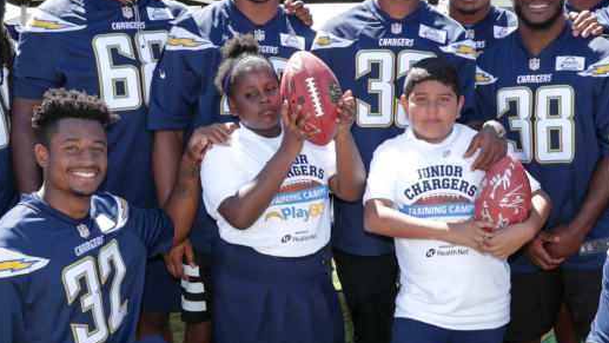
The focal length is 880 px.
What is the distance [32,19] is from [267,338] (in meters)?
1.62

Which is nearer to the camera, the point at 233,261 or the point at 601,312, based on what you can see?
the point at 601,312

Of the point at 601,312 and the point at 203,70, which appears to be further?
the point at 203,70

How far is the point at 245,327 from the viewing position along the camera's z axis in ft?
11.1

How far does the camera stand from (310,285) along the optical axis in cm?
341

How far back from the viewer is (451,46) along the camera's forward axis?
3652 millimetres

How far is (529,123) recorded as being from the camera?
11.8 ft

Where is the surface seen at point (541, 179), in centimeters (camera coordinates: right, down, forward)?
(99, 3, 361)

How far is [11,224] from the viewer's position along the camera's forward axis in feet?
9.75

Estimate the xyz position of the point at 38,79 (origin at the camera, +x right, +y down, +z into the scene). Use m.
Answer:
(-1.06, -0.37, 3.64)

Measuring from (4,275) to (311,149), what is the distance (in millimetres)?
1185

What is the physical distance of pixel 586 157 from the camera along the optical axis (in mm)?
3549

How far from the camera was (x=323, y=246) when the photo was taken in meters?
3.43

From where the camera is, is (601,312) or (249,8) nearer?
(601,312)

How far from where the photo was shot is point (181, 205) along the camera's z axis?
11.5ft

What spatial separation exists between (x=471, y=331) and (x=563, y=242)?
55cm

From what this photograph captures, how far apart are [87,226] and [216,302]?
627 mm

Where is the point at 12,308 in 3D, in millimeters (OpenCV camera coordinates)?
(-919, 429, 2921)

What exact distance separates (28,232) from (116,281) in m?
0.37

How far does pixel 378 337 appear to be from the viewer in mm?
3698

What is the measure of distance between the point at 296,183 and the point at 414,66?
642mm
